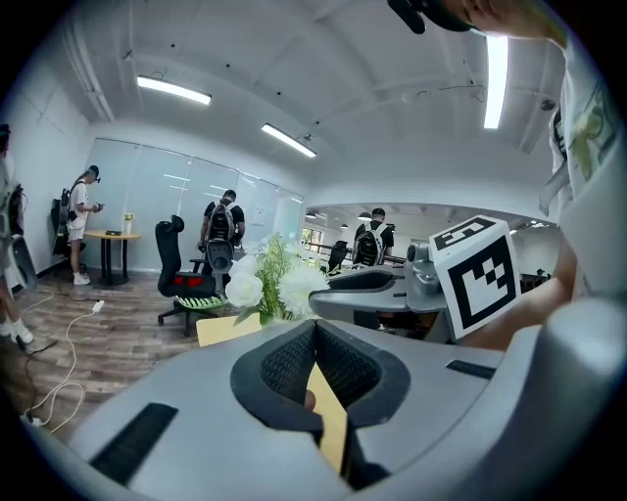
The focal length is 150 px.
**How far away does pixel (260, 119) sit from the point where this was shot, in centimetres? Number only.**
287.2

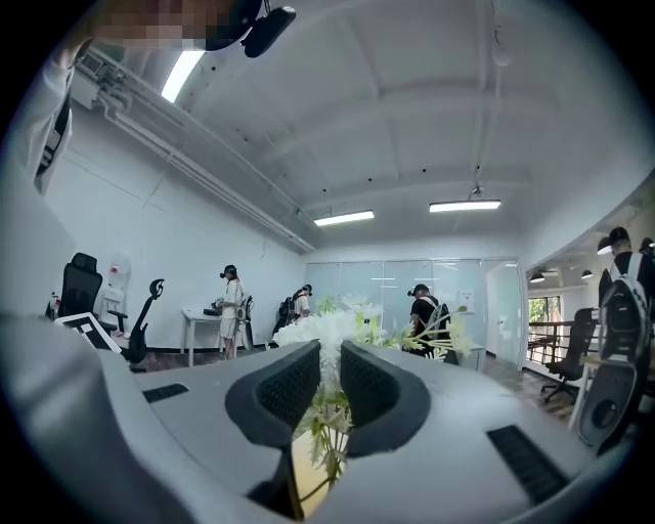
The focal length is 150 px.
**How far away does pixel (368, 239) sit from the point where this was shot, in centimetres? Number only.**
427.7

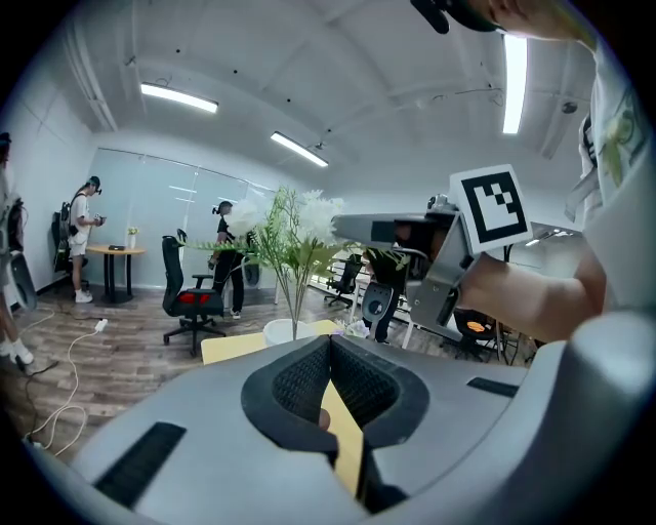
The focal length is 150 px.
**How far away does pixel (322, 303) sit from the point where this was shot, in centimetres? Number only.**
366.0

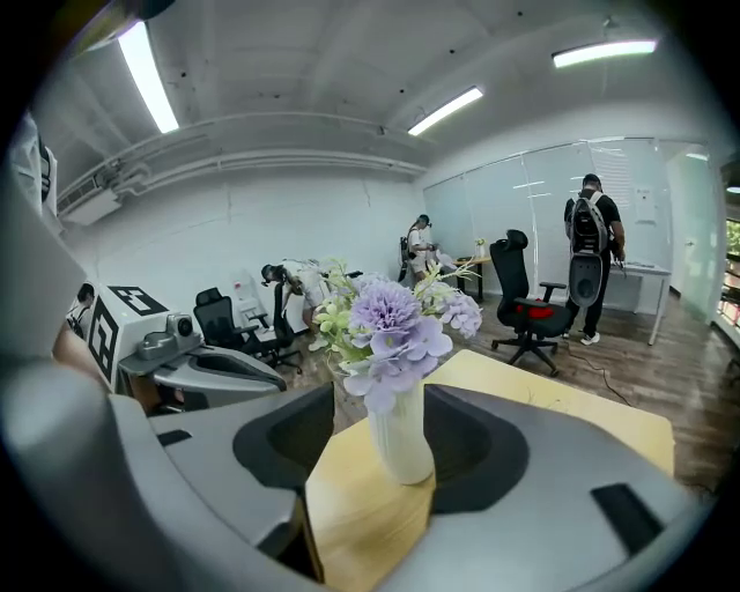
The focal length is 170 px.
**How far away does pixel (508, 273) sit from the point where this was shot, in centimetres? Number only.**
129.0

